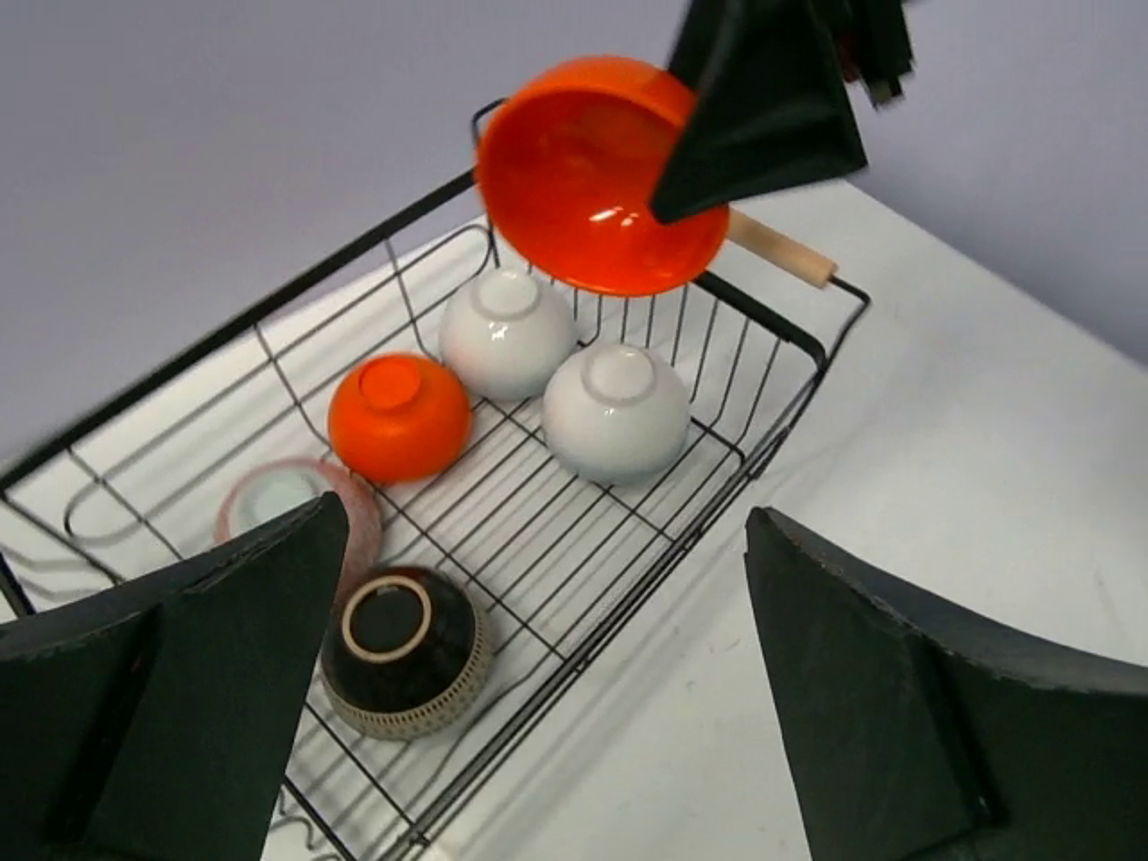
> Holding the camera still, in which sideways direction must the orange bowl at column 400, row 408 be moved to be centred in the image?
right
> Moving the rack at column 113, row 501 toward the orange bowl at column 400, row 408: is that a move to the left or to the right in this view?
right
> Estimate the width of the dark patterned bowl at column 408, row 646: is it below 2 inches?
no
> Is the orange bowl at column 400, row 408 less than 8.9 inches in width?
yes
> With the dark patterned bowl at column 408, row 646 as the goal, is the required motion of the rack at column 113, row 501 to the left or to the right in the image?
right
> Moving the white bowl at column 508, row 332 horizontally to reach the rack at column 113, row 501: right or left?
left
